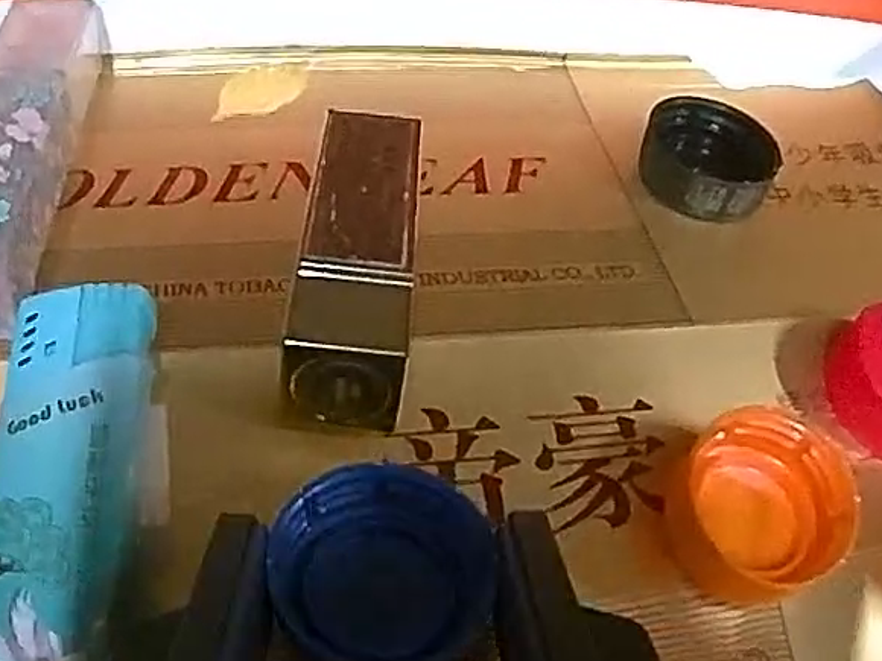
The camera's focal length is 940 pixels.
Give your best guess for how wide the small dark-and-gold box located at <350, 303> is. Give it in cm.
Roughly 1.8cm.

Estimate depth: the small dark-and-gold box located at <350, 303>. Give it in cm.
Estimated at 13.5cm.

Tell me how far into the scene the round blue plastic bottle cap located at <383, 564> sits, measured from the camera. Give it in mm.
Close to 127mm.

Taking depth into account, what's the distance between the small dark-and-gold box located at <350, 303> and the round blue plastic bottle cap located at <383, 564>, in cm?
It comes to 3.8cm.

